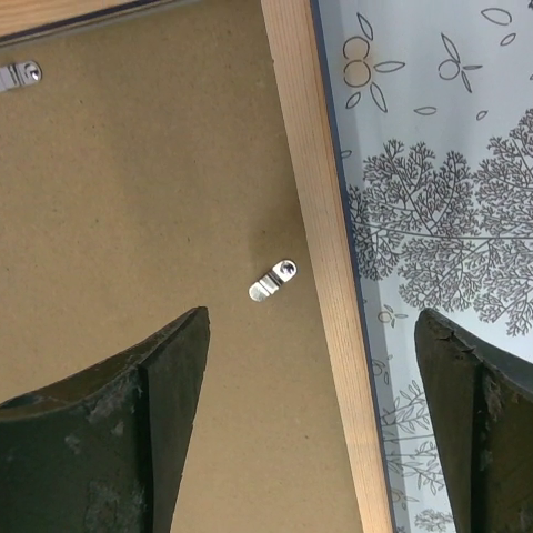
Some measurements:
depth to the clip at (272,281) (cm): 18.2
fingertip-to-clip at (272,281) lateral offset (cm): 1.6 to the left
